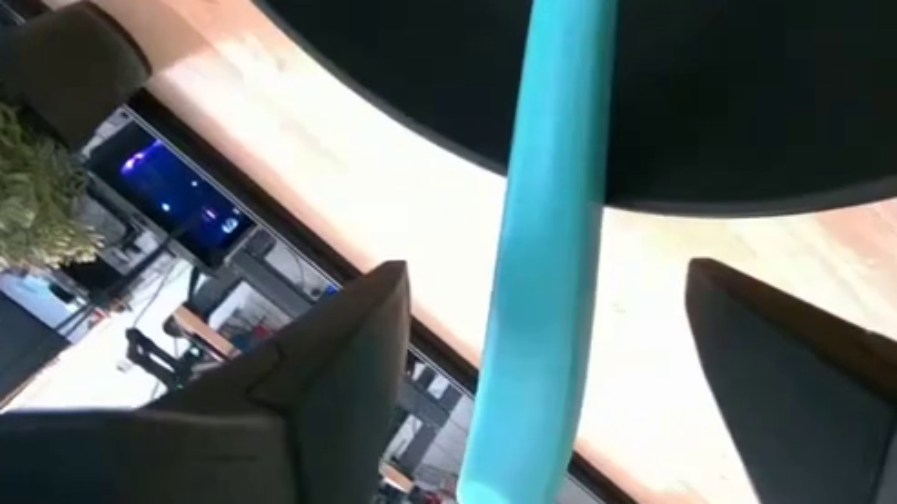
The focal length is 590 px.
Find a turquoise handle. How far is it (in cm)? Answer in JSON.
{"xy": [554, 182], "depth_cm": 8.2}
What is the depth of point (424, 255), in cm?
38.9
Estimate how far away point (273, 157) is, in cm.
41.1
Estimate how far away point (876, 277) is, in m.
0.189
